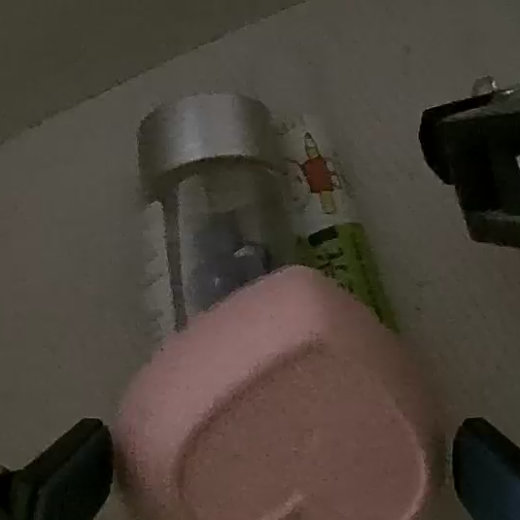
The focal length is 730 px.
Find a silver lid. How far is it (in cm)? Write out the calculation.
Pixel: (207, 125)
Opposite edges: (138, 148), (271, 121)
Size in pixels = sqrt((271 - 138)**2 + (148 - 121)**2) = 136 px
Actual size ~ 3.5 cm
Depth = focal length * actual size / size in pixels = 730 * 3.5 / 136 = 18.8 cm
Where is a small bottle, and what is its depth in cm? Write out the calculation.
Pixel: (219, 230)
Opposite edges: (146, 219), (282, 198)
Size in pixels = sqrt((282 - 146)**2 + (219 - 198)**2) = 138 px
Actual size ~ 3.4 cm
Depth = focal length * actual size / size in pixels = 730 * 3.4 / 138 = 18.0 cm
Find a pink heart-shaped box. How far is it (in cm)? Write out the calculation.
Pixel: (283, 415)
Opposite edges: (121, 401), (437, 412)
Size in pixels = sqrt((437 - 121)**2 + (412 - 401)**2) = 316 px
Actual size ~ 5.9 cm
Depth = focal length * actual size / size in pixels = 730 * 5.9 / 316 = 13.6 cm
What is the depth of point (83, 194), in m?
0.208
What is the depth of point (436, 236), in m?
0.209
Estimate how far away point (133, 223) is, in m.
0.206
